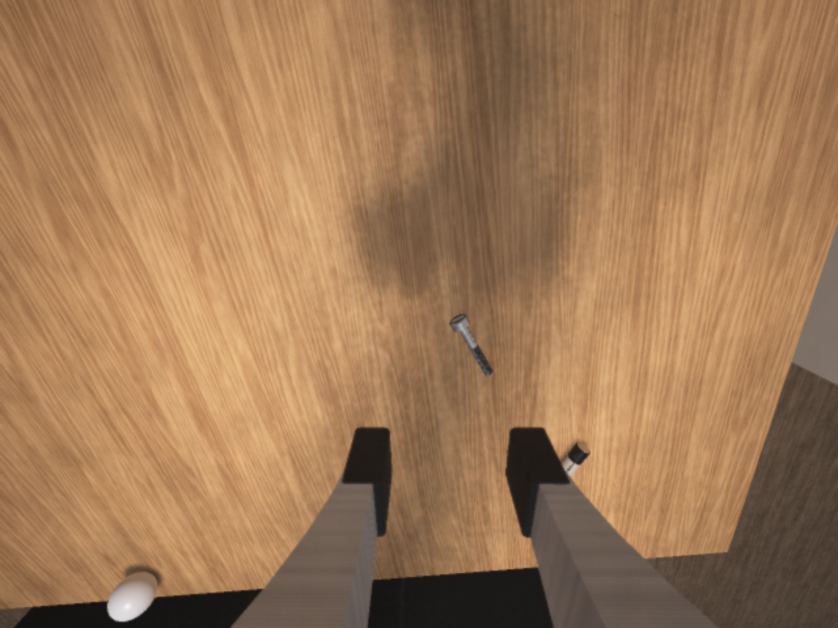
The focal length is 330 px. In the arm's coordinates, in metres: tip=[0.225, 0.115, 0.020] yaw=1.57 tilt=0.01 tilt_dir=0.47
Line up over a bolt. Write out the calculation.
Bolt: at (478, 353)
Where the gripper would land: (435, 314)
Offset right in the picture ≈ 0.026 m
Offset up in the picture ≈ -0.023 m
Picture right, in the arm's axes = (cos(yaw), sin(yaw)) = (cos(1.57), sin(1.57)) = (0.001, 1.000)
Picture up, in the arm's axes = (-sin(yaw), cos(yaw)) = (-1.000, 0.001)
Move = offset right · picture right + offset up · picture up = 0.026 · (0.001, 1.000) + (-0.023) · (-1.000, 0.001) = (0.023, 0.026) m
Target = tip + move = (0.225, 0.115) + (0.023, 0.026) = (0.248, 0.141) m
Distance to move = √(0.023² + 0.026²) = 0.035 m
Lined up already (within 0.02 m)? 0.035 ≥ 0.02, so no
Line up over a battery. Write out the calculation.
Battery: at (575, 458)
Where the gripper would land: (435, 314)
Offset right in the picture ≈ 0.098 m
Offset up in the picture ≈ -0.107 m
Picture right, in the arm's axes = (cos(yaw), sin(yaw)) = (cos(1.57), sin(1.57)) = (0.001, 1.000)
Picture up, in the arm's axes = (-sin(yaw), cos(yaw)) = (-1.000, 0.001)
Move = offset right · picture right + offset up · picture up = 0.098 · (0.001, 1.000) + (-0.107) · (-1.000, 0.001) = (0.107, 0.098) m
Target = tip + move = (0.225, 0.115) + (0.107, 0.098) = (0.332, 0.213) m
Distance to move = √(0.107² + 0.098²) = 0.145 m
Lined up already (within 0.02 m)? 0.145 ≥ 0.02, so no
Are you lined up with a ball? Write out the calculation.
Ball: at (132, 595)
Where the gripper would land: (435, 314)
Offset right in the picture ≈ -0.251 m
Offset up in the picture ≈ -0.241 m
Picture right, in the arm's axes = (cos(yaw), sin(yaw)) = (cos(1.57), sin(1.57)) = (0.001, 1.000)
Picture up, in the arm's axes = (-sin(yaw), cos(yaw)) = (-1.000, 0.001)
Move = offset right · picture right + offset up · picture up = -0.251 · (0.001, 1.000) + (-0.241) · (-1.000, 0.001) = (0.241, -0.251) m
Target = tip + move = (0.225, 0.115) + (0.241, -0.251) = (0.466, -0.136) m
Distance to move = √(0.241² + (-0.251)²) = 0.348 m
Lined up (within 0.02 m)? 0.348 ≥ 0.02, so no
